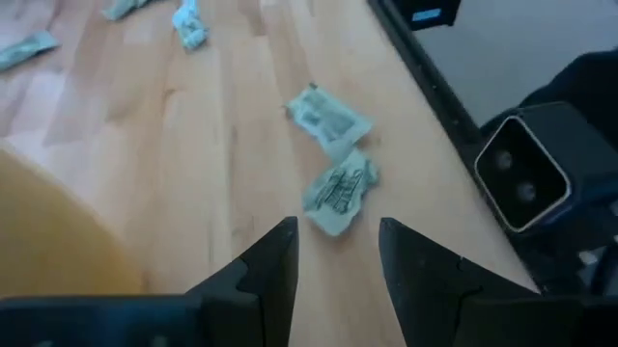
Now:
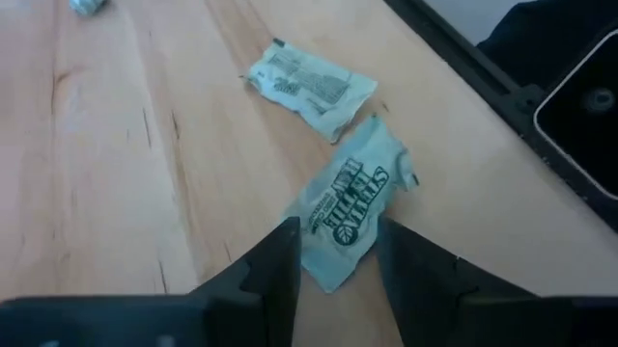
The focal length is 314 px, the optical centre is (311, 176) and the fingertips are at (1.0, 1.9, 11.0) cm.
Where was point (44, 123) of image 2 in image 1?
[155, 123]
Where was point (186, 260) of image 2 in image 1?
[227, 223]
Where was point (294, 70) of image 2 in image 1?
[318, 108]
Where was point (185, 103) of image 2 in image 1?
[243, 119]
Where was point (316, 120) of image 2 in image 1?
[326, 144]
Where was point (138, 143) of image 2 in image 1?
[208, 143]
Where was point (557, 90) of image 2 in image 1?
[486, 147]
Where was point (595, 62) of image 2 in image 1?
[503, 133]
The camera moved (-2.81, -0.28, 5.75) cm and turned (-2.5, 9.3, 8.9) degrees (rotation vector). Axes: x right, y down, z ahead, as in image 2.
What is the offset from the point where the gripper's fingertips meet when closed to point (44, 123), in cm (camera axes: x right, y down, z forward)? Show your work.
Match in image 1: (155, 123)
Lens distortion: small
With the camera's turn undone = (155, 123) rotated by (2.5, -9.3, -8.9) degrees = (75, 134)
Shift in x = 75 - 44 = 31 px
Pixels from centre = 75 - 311 = -236 px
Depth = (focal length * move right - pixels from centre * move ahead) / shift = (314 * (-2.81) - (-236) * 5.75) / 31 = (-882.34 - (-1357)) / 31 = 474.66 / 31 = 15.3 cm
Right of the camera ~ -13.2 cm
Down from the camera ~ -2.6 cm
Offset = (right, down, depth) - fingertips = (-13.2, -2.6, 15.3) - (1.0, 1.9, 11.0) = (-14.2, -4.5, 4.3) cm
Is that point where the fingertips would close? no
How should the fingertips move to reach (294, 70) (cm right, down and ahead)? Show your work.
Match in image 1: (318, 108)
Lens distortion: small
With the camera's turn undone = (318, 108) rotated by (2.5, -9.3, -8.9) degrees = (255, 96)
Shift in x = 255 - 294 = -39 px
Pixels from centre = 255 - 311 = -56 px
Depth = (focal length * move right - pixels from centre * move ahead) / shift = (314 * (-2.81) - (-56) * 5.75) / (-39) = (-882.34 - (-322)) / (-39) = -560.34 / (-39) = 14.4 cm
Right of the camera = (x - centre x) * depth / focal length = (294 - 311) * 14.4 / 314 = -0.8 cm
Down from the camera = (y - centre y) * depth / focal length = (70 - 176) * 14.4 / 314 = -4.9 cm
Offset = (right, down, depth) - fingertips = (-0.8, -4.9, 14.4) - (1.0, 1.9, 11.0) = (-1.8, -6.8, 3.4) cm
Is that point where the fingertips would close? no
